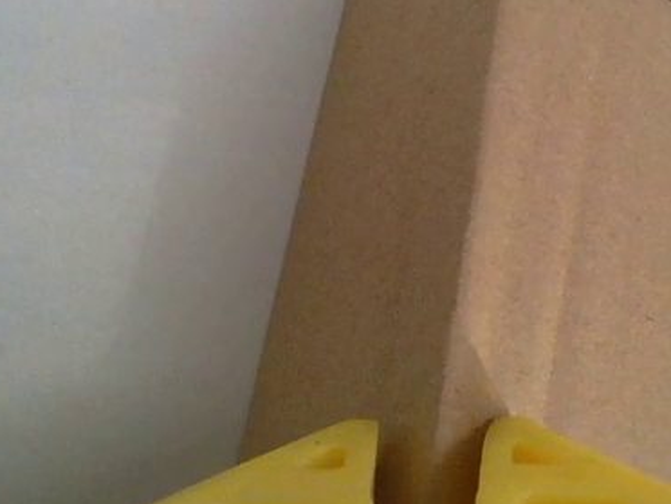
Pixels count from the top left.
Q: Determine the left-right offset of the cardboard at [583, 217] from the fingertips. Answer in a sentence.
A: In the left-right direction, the cardboard at [583, 217] is displaced from the claw by 2.4 cm to the right.
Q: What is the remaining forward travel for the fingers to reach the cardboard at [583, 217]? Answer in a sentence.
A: The forward distance from the fingertips along the gripper's pointing direction to the cardboard at [583, 217] is 2.8 cm.
